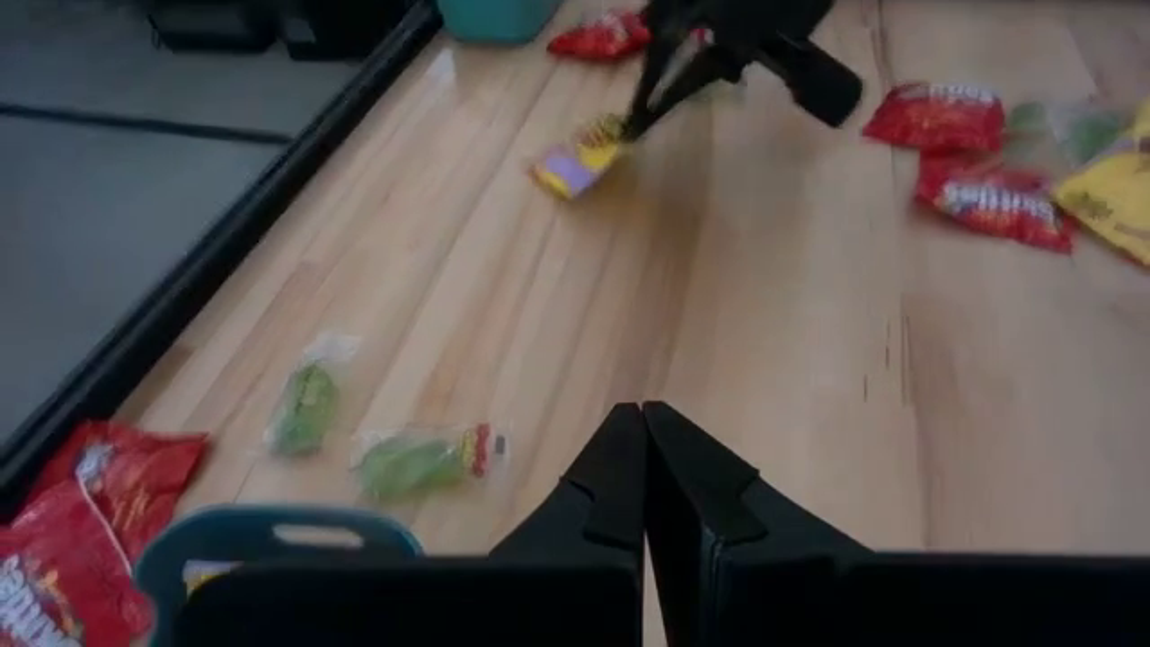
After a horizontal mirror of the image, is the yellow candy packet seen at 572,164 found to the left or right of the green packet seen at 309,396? Left
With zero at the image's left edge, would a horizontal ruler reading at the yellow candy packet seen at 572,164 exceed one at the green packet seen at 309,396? Yes
